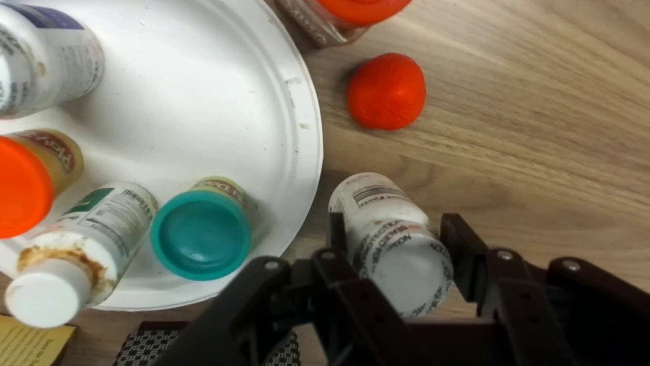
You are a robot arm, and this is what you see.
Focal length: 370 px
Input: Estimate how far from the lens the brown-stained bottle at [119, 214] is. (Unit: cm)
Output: 19.6 centimetres
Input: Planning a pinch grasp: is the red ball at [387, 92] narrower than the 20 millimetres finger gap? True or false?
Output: False
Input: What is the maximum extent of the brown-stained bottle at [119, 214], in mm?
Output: 97 millimetres
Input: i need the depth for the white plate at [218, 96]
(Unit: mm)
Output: 225 millimetres
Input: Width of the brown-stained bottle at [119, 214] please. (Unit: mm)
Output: 42 millimetres
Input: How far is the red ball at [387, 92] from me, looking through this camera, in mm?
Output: 196 millimetres
